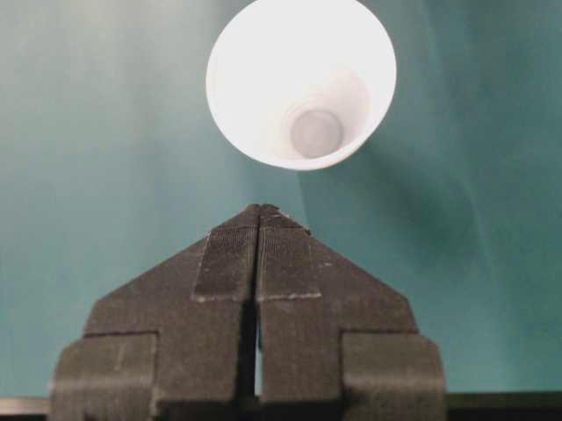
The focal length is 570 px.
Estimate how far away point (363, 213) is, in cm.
29.7
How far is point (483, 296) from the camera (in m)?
0.279
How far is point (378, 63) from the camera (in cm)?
24.7
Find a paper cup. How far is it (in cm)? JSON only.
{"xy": [300, 83], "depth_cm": 29.8}
